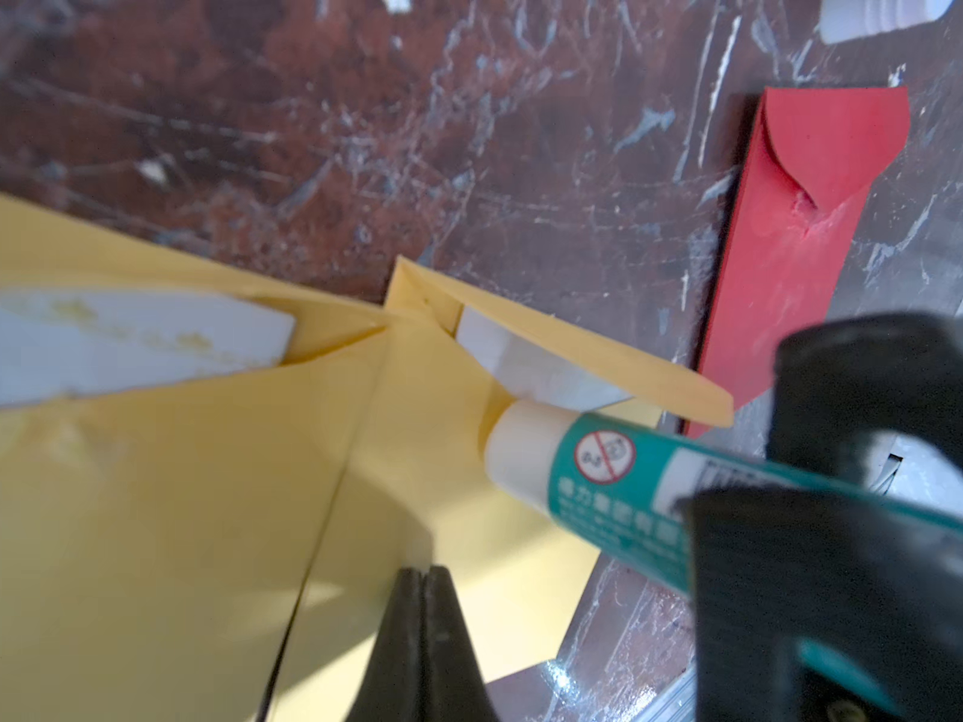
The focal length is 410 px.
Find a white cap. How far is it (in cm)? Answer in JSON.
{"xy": [531, 427], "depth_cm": 8.3}
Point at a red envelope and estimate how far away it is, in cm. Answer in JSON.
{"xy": [829, 136], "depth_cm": 13.1}
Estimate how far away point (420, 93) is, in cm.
6.4
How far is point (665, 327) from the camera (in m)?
0.124
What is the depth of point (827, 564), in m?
0.037
